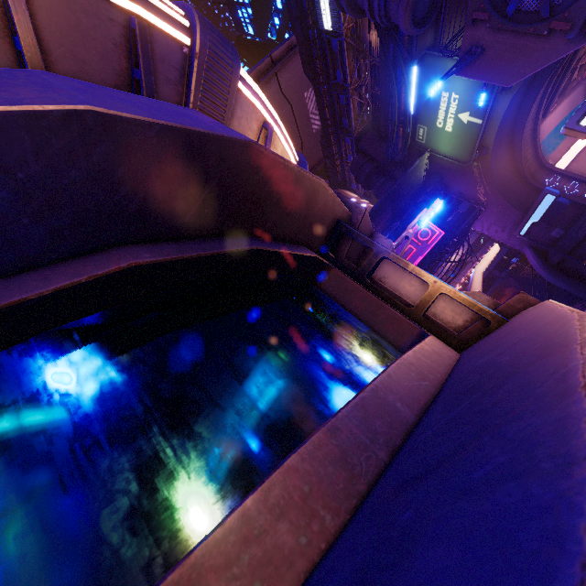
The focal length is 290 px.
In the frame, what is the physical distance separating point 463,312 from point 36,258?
3.17 metres

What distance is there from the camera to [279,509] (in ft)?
2.36

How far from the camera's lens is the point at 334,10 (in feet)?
124

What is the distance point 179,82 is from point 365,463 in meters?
3.26

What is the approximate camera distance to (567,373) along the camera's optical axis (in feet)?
2.11

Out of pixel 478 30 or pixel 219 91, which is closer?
pixel 219 91

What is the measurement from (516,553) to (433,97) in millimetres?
27601

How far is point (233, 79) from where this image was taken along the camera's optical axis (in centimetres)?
298

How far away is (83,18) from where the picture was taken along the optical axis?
2.07 m

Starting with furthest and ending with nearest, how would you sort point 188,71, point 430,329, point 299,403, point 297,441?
point 188,71 → point 430,329 → point 299,403 → point 297,441

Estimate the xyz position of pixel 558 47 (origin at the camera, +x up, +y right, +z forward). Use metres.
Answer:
(9.68, 10.43, 11.53)

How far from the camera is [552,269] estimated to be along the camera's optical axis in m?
24.9

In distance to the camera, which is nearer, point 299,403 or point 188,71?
point 299,403

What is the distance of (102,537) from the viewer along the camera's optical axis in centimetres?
78

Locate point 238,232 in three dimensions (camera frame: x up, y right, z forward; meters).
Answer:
(0.39, -0.34, 1.85)

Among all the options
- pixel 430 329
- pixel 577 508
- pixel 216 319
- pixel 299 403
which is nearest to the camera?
pixel 577 508

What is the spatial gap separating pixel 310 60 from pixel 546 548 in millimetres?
56783

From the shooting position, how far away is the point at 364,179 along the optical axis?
32.7 metres

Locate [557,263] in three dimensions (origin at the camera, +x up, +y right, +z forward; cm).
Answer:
(252, 2237, 2481)

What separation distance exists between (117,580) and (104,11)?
10.7 ft

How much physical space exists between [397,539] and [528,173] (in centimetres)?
3259

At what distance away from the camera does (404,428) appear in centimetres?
101
